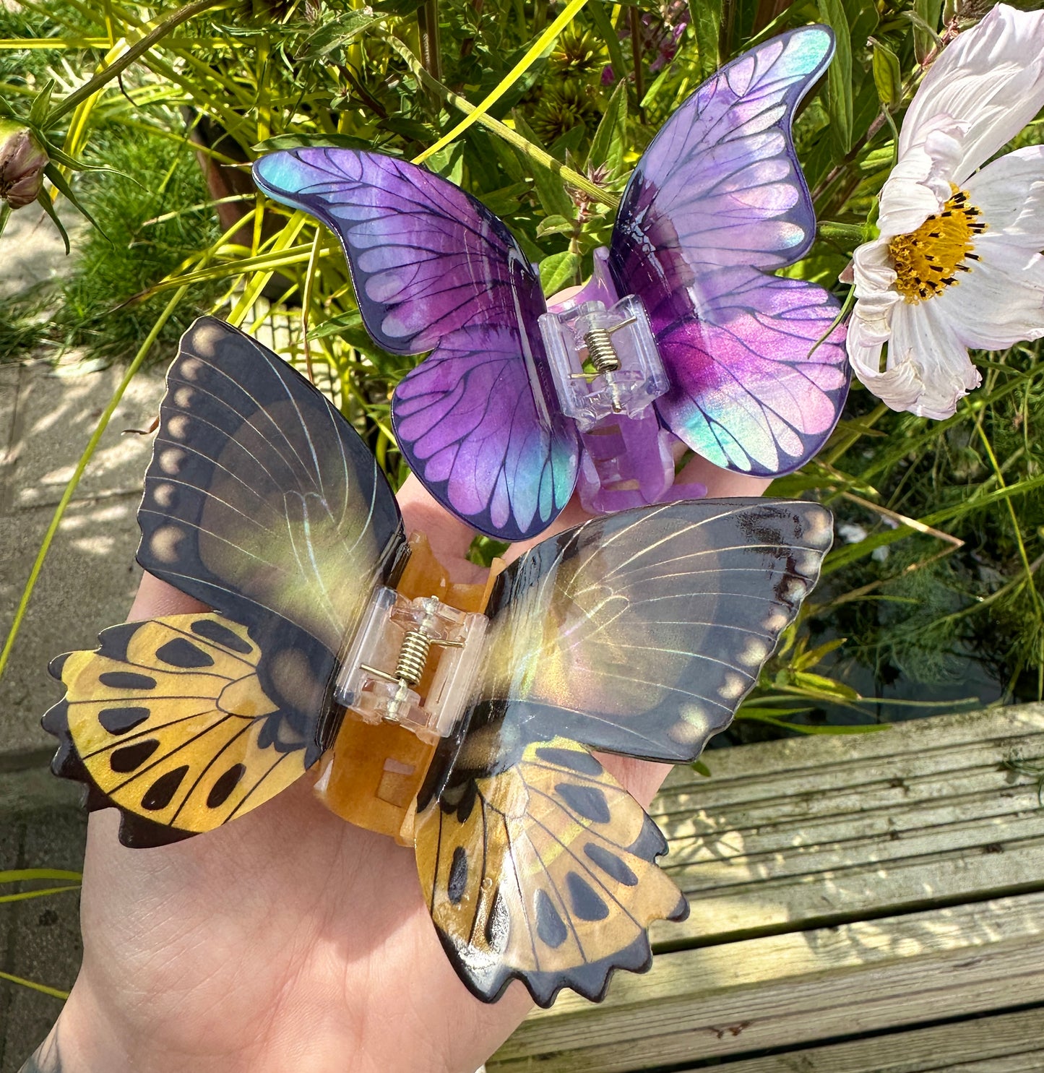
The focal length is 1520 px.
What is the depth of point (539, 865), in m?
0.242
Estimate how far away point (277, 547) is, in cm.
26.1
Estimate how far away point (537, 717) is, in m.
0.253
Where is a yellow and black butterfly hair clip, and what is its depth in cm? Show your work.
Position in the image: (420, 672)
Opposite edges: (141, 559), (693, 758)
Size in the image = sqrt((693 - 141)**2 + (758 - 559)**2) = 587 px
Real size ~ 9.8 cm
Distance = focal length * real size / size in the image = 1520 * 9.8 / 587 = 25.4 cm
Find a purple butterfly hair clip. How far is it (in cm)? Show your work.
Position in the image: (618, 331)
Opposite edges: (386, 347), (820, 287)
Size in the image = sqrt((820 - 386)**2 + (347 - 287)**2) = 438 px
Real size ~ 7.8 cm
Distance = focal length * real size / size in the image = 1520 * 7.8 / 438 = 27.1 cm
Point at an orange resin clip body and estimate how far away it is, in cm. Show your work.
Position in the image: (393, 748)
Opposite edges: (358, 825), (444, 570)
Size in the image = sqrt((444 - 358)**2 + (825 - 570)**2) = 269 px
Real size ~ 4.8 cm
Distance = focal length * real size / size in the image = 1520 * 4.8 / 269 = 27.1 cm
